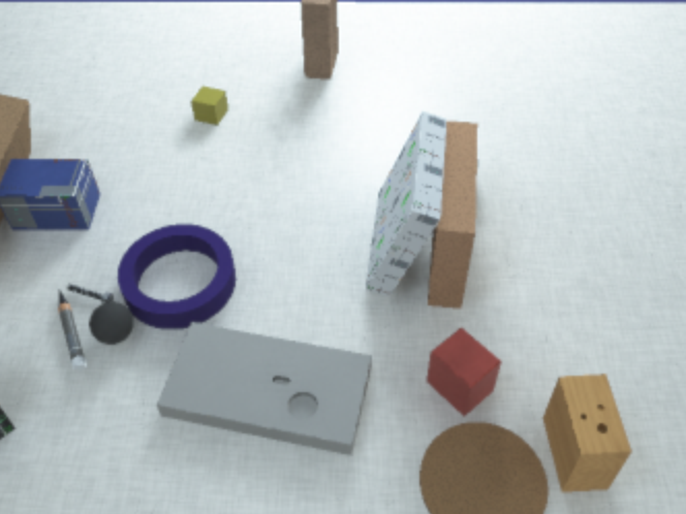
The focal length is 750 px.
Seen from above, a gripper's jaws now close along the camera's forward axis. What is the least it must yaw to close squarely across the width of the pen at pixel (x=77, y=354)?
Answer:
about 65°
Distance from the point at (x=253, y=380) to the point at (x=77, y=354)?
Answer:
about 0.155 m
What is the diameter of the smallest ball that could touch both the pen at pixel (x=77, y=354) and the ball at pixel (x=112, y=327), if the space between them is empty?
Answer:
about 0.014 m
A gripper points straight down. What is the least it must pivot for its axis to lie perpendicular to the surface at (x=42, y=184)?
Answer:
about 1°
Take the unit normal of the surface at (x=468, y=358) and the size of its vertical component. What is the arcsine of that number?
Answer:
about 90°
